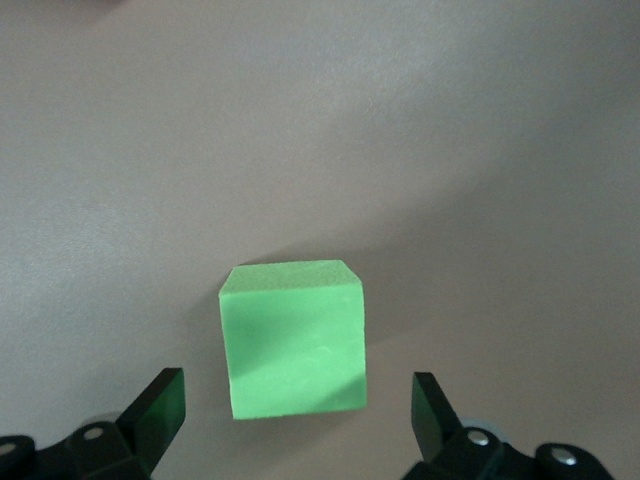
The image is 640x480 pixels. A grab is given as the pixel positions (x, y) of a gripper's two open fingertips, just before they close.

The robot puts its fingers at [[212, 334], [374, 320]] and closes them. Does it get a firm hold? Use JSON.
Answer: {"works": true}

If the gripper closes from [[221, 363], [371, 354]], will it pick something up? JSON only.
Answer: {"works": true}

